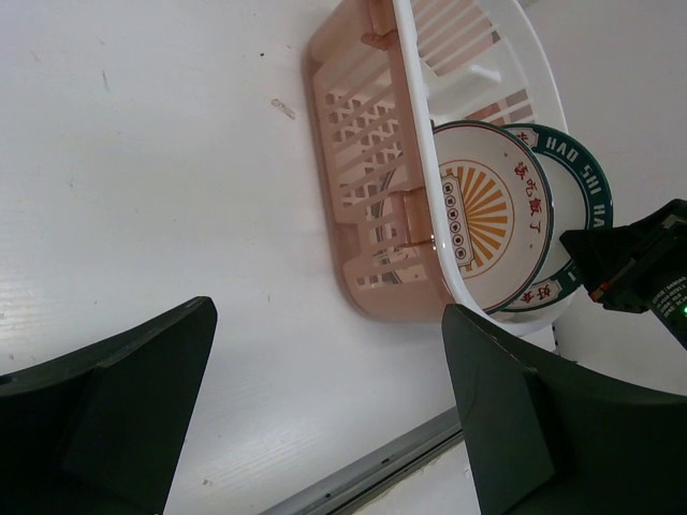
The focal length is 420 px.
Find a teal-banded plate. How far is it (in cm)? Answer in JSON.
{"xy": [583, 201], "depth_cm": 40.4}
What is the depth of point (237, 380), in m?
0.369
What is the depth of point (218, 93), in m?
0.402
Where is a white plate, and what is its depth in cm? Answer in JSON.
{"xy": [497, 195], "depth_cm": 40.6}
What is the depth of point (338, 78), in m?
0.422
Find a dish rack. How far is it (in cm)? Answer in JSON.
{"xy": [394, 69], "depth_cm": 34.6}
